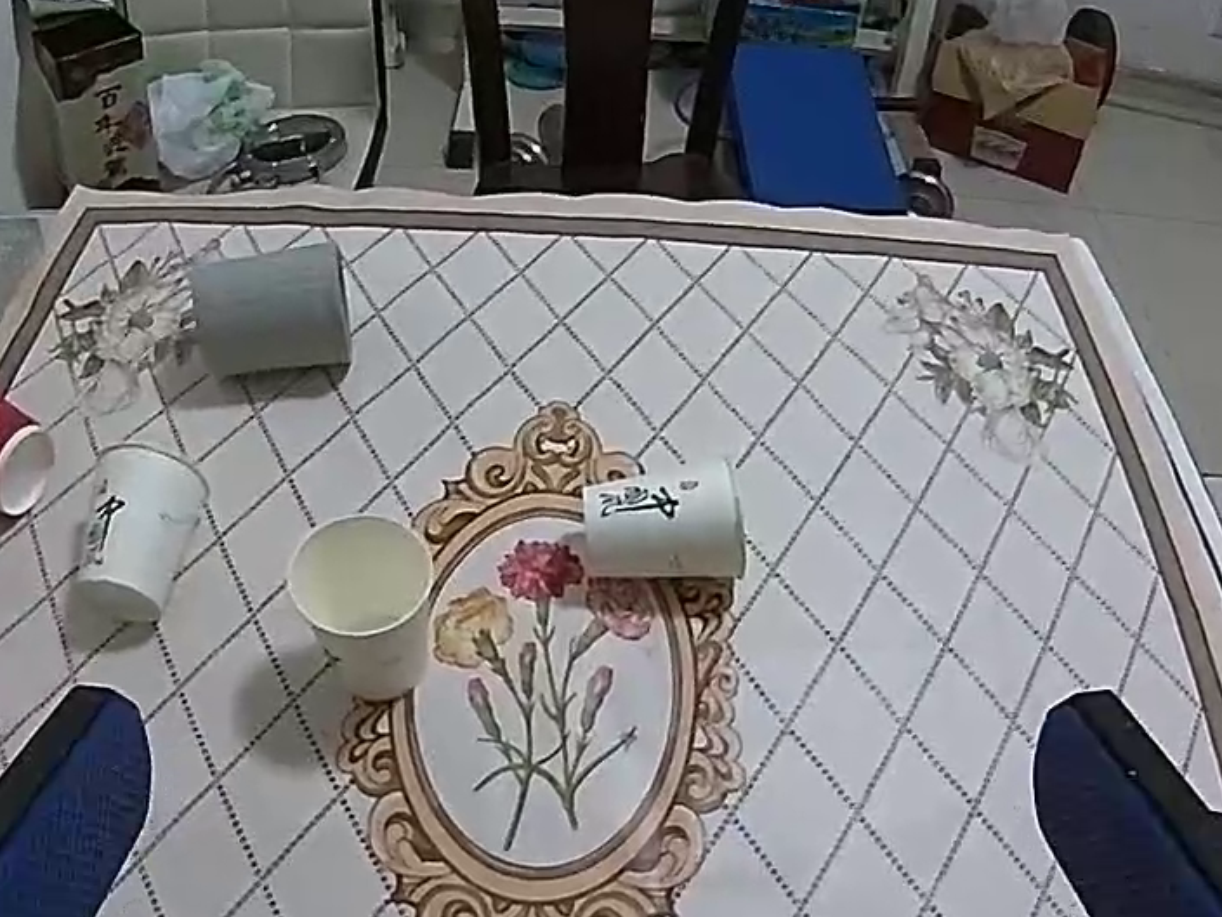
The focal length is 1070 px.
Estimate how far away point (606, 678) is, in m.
0.571
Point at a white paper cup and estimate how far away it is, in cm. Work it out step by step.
Position in the image: (360, 579)
Edge pixels: (297, 607), (431, 607)
Span in the image = 431 - 297 = 134 px
Real span: about 6.7 cm
Depth = focal length * real span / span in the image = 1070 * 6.7 / 134 = 53.5 cm
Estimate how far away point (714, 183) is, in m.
1.520
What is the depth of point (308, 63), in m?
1.492
